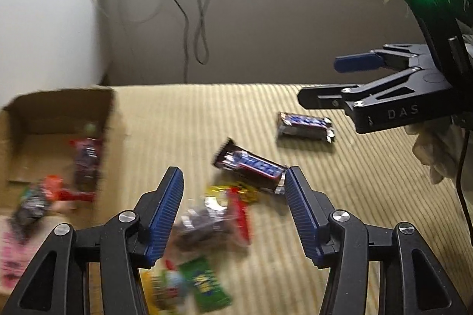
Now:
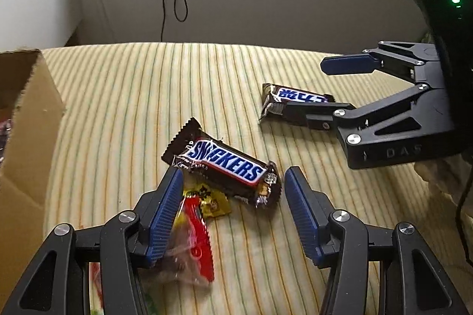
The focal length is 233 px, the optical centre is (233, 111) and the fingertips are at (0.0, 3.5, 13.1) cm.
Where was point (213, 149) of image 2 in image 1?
[246, 157]
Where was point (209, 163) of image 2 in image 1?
[245, 166]
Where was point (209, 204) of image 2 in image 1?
[245, 193]
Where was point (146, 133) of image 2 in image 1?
[195, 150]
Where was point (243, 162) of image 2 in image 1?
[267, 164]
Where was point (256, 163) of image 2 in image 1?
[275, 165]
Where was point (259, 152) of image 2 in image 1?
[276, 159]
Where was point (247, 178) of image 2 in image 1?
[270, 174]
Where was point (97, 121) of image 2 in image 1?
[156, 143]
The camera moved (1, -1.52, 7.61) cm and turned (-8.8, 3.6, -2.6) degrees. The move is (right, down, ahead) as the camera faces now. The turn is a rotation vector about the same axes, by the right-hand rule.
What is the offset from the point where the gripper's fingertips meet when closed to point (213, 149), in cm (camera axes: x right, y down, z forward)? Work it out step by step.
Same point in image 1: (246, 157)
Lens distortion: small
With the camera's turn undone = (246, 157) rotated by (8.8, -3.6, 2.6) degrees = (230, 121)
Shift in y = 121 - 149 = -28 px
Pixels from centre = 121 - 111 = 10 px
Depth = (focal length × move down - pixels from centre × move ahead) / shift = (233 × (-1.52) - 10 × 7.61) / (-28) = (-354.16 - 76.1) / (-28) = -430.26 / (-28) = 15.4 cm
Right of the camera = (x - centre x) × depth / focal length = (213 - 233) × 15.4 / 233 = -1.3 cm
Down from the camera = (y - centre y) × depth / focal length = (149 - 111) × 15.4 / 233 = 2.5 cm
From the fingertips = (right, down, depth) - fingertips = (-1.3, 2.5, 15.4) - (0.0, 3.5, 13.1) = (-1.3, -1.0, 2.3) cm
Would the fingertips close on that exact spot? no
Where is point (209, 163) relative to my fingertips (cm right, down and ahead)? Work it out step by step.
Same point in image 1: (245, 166)
Lens distortion: small
With the camera's turn undone = (245, 166) rotated by (8.8, -3.6, 2.6) degrees = (229, 129)
Shift in y = 129 - 163 = -34 px
Pixels from centre = 129 - 111 = 18 px
Depth = (focal length × move down - pixels from centre × move ahead) / shift = (233 × (-1.52) - 18 × 7.61) / (-34) = (-354.16 - 136.98) / (-34) = -491.14 / (-34) = 14.4 cm
Right of the camera = (x - centre x) × depth / focal length = (209 - 233) × 14.4 / 233 = -1.5 cm
Down from the camera = (y - centre y) × depth / focal length = (163 - 111) × 14.4 / 233 = 3.2 cm
From the fingertips = (right, down, depth) - fingertips = (-1.5, 3.2, 14.4) - (0.0, 3.5, 13.1) = (-1.5, -0.3, 1.3) cm
Would the fingertips close on that exact spot? maybe
